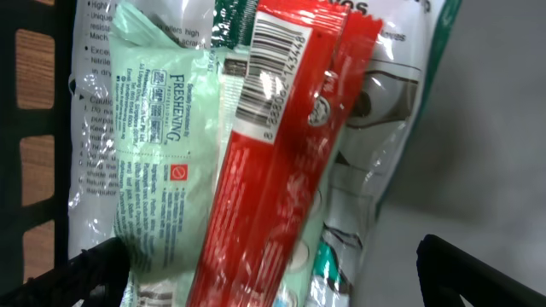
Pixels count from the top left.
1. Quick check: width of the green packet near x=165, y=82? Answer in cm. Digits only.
3
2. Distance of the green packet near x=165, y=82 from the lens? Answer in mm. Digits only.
82
